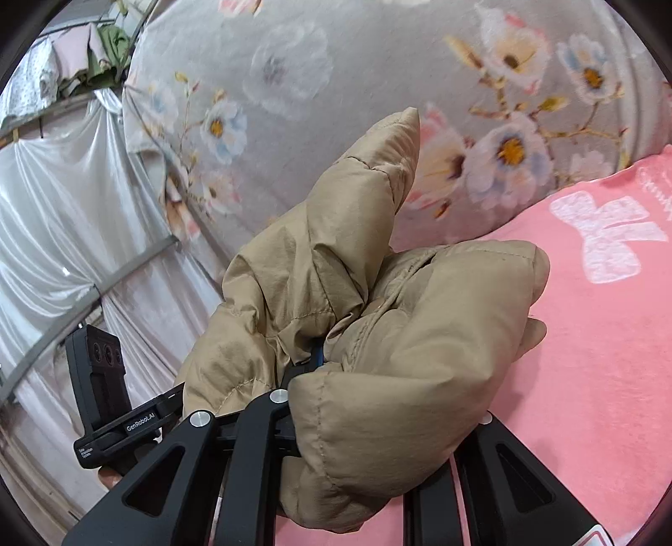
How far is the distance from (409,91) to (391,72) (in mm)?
48

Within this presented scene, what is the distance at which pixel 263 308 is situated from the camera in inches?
4.54

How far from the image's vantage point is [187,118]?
0.512m

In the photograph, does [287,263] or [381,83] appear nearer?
[287,263]

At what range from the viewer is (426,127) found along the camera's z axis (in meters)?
0.384

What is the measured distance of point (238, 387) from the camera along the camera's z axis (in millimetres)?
97

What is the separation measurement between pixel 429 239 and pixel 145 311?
2.591ft

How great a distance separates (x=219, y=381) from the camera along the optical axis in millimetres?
100

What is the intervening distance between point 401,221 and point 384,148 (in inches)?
17.33

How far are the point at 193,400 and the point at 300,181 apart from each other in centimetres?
53.3

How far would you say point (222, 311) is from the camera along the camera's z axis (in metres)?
0.122

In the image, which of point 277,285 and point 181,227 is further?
point 181,227

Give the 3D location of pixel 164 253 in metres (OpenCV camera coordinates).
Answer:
(-0.549, -0.091, 0.688)

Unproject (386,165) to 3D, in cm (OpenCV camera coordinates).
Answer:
(2.5, -6.0, 12.3)

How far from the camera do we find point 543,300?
0.908 feet

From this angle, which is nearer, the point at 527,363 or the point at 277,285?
the point at 277,285

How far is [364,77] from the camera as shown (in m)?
0.352

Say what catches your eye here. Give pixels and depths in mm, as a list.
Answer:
- grey floral bedsheet (336, 63): 344 mm
